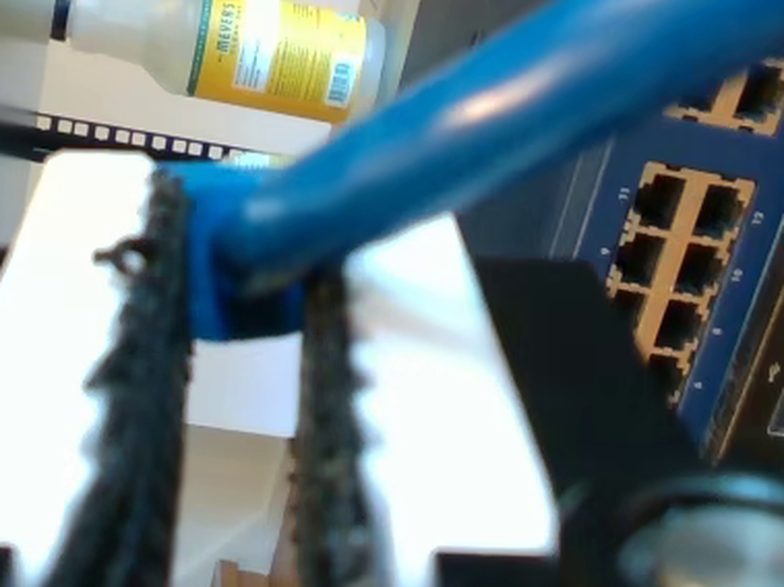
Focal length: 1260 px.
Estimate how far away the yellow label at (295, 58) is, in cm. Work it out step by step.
Real size ~ 9.6 cm
Opposite edges: (198, 40), (358, 71)
Apparent size = sqrt((358 - 198)**2 + (71 - 40)**2) = 163 px
Depth = focal length * real size / apparent size = 1260 * 9.6 / 163 = 74.2 cm
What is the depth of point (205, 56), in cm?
72.6
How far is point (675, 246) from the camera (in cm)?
28.2
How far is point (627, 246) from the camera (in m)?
0.28
